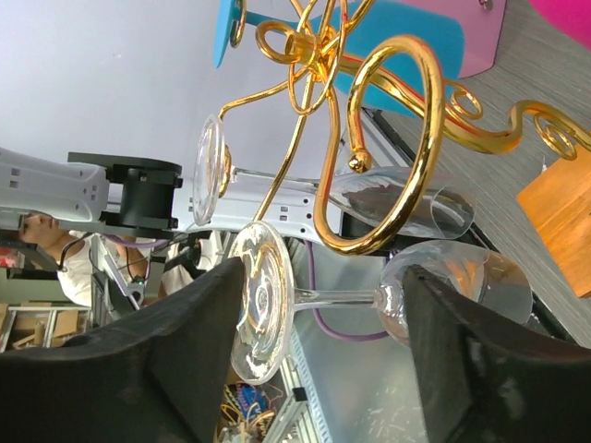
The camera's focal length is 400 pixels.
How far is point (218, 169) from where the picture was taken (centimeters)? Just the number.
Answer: 26.3
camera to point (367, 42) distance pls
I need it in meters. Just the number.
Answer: 0.275
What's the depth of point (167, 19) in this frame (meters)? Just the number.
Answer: 0.584
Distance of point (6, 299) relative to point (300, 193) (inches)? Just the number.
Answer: 146.4
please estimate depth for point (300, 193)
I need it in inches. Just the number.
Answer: 18.5
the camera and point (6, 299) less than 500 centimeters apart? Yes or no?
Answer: yes
